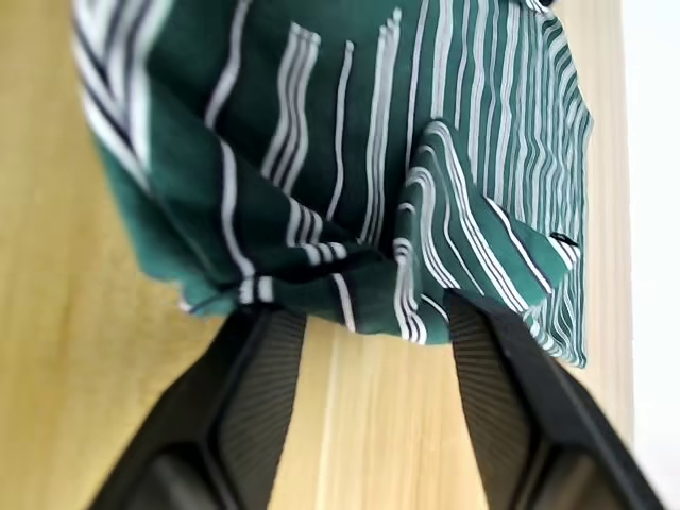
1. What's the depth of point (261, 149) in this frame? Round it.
Seen from the camera, point (261, 149) lies at a depth of 4 in.
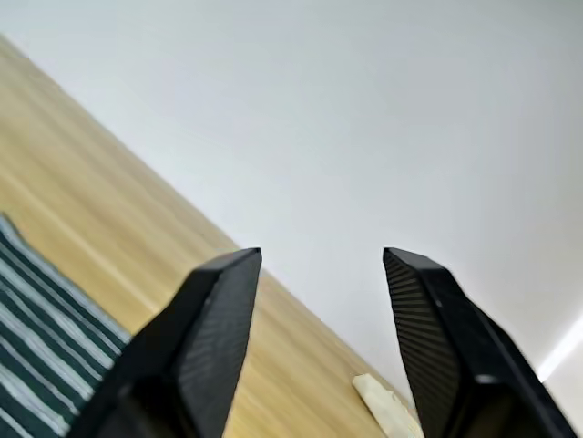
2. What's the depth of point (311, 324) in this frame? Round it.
Seen from the camera, point (311, 324) lies at a depth of 28 in.
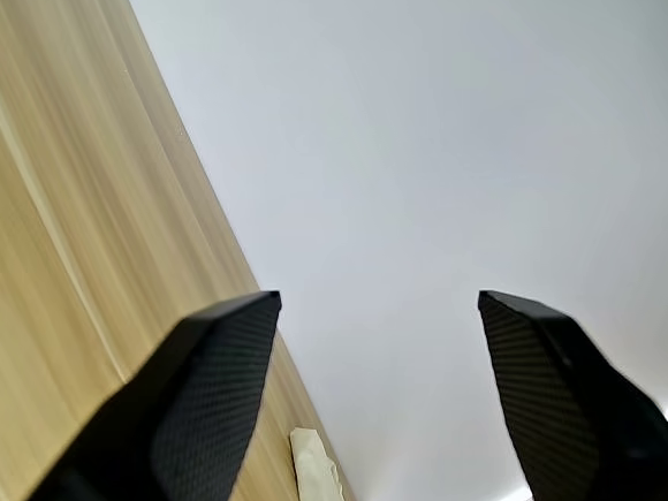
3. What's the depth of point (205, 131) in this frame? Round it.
Seen from the camera, point (205, 131) lies at a depth of 24 in.
